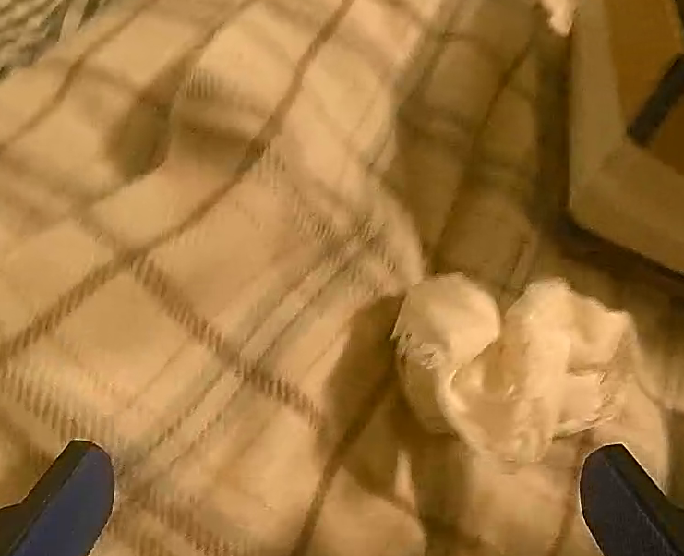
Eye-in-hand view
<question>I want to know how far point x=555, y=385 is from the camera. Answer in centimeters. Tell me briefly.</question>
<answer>Roughly 15.7 centimetres from the viewpoint.</answer>
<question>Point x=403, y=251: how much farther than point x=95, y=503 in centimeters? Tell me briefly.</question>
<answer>Point x=403, y=251 sits 10.0 centimetres further back.</answer>
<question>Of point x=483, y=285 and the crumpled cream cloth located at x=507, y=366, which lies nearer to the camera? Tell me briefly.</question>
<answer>I'd say the crumpled cream cloth located at x=507, y=366.</answer>
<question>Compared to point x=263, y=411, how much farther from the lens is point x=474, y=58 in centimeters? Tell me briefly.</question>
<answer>Point x=474, y=58 is 10.6 centimetres farther back.</answer>
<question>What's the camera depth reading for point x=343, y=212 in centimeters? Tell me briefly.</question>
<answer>About 17.5 centimetres.</answer>
